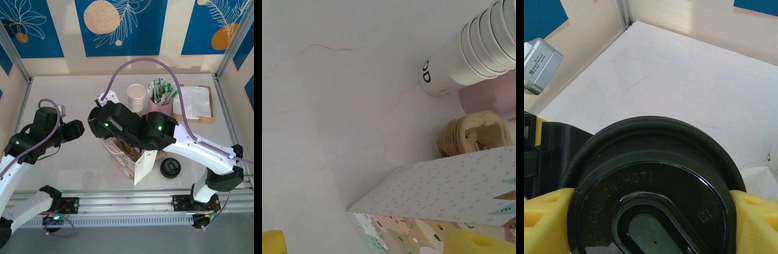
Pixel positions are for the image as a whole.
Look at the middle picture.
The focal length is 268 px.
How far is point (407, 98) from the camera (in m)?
0.440
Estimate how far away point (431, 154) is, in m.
0.439
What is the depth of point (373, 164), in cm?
39.0
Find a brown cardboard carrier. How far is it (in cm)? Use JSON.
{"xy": [476, 134], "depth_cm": 44.1}
